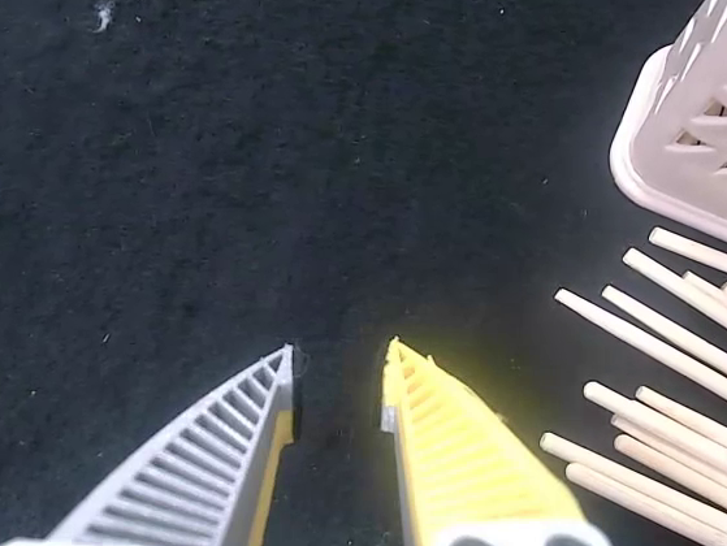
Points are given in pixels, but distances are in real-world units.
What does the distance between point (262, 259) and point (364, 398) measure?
0.190 ft

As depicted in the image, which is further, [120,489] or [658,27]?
[658,27]

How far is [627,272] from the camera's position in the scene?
0.653ft

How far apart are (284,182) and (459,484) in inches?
5.50

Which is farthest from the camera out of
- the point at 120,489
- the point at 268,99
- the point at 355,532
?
the point at 268,99

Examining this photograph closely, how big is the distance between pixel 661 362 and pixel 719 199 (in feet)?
0.175

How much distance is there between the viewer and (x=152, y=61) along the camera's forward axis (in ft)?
0.734

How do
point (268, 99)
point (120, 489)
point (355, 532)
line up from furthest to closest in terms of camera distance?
point (268, 99), point (355, 532), point (120, 489)

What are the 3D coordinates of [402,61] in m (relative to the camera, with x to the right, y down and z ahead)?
(0.015, -0.080, 0.225)

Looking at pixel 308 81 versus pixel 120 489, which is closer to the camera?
pixel 120 489

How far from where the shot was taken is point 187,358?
0.190 meters

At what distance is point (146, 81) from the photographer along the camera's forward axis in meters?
0.221

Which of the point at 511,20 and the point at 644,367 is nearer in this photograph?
the point at 644,367

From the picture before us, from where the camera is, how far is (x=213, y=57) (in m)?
0.225

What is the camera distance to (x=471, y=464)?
0.098 m

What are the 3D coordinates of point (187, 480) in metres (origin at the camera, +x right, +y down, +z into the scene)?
(-0.025, 0.030, 0.085)

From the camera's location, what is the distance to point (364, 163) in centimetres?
21.2

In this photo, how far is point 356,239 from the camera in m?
0.203

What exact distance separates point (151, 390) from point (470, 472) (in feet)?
0.405

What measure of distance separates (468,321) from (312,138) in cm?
8.6

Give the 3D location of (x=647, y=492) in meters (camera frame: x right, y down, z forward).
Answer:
(0.085, 0.065, 0.178)

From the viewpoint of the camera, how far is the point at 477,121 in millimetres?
217

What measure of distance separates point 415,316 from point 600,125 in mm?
99
